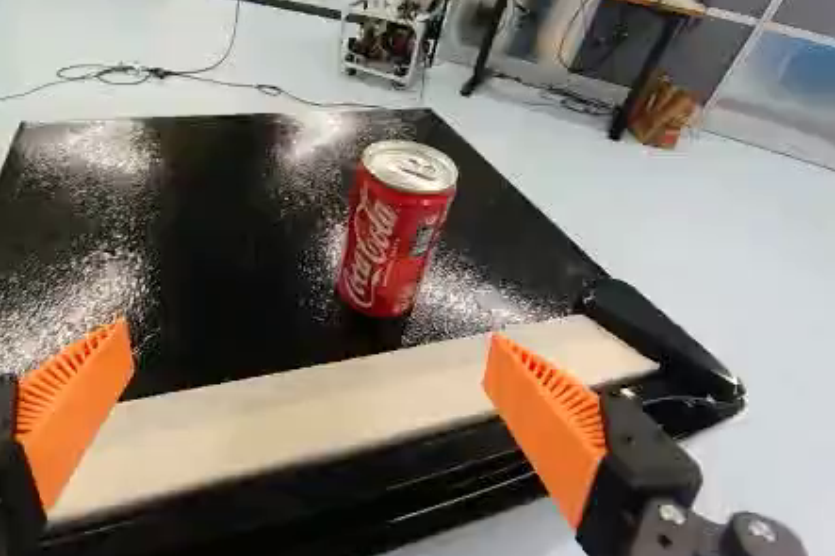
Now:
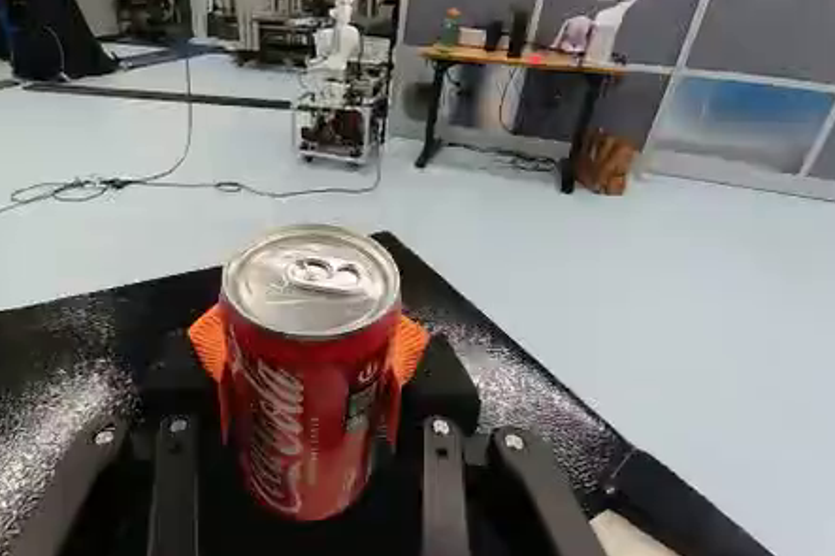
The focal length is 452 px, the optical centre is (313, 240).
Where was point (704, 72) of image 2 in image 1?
[789, 29]
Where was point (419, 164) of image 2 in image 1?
[464, 92]
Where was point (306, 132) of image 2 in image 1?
[353, 44]
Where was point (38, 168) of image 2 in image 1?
[83, 48]
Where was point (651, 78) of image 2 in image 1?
[731, 27]
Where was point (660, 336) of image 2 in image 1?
[674, 286]
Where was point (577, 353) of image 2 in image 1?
hidden
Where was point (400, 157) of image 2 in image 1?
[445, 83]
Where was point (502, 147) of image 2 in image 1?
[555, 85]
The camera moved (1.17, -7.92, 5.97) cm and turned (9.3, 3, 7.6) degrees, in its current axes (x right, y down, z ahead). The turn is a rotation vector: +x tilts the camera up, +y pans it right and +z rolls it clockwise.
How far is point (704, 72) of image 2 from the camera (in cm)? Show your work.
Same point in image 1: (789, 29)
Lens distortion: too large to triangulate
Estimated depth ≈ 265.6 cm
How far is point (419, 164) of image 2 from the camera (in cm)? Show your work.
Same point in image 1: (464, 92)
Lens distortion: small
Corrected for the turn = (464, 92) rotated by (-9.3, -3, -7.6) degrees = (418, 155)
Parallax in y = 155 - 164 = -9 px, too small to triangulate
Estimated depth ≈ 303.0 cm
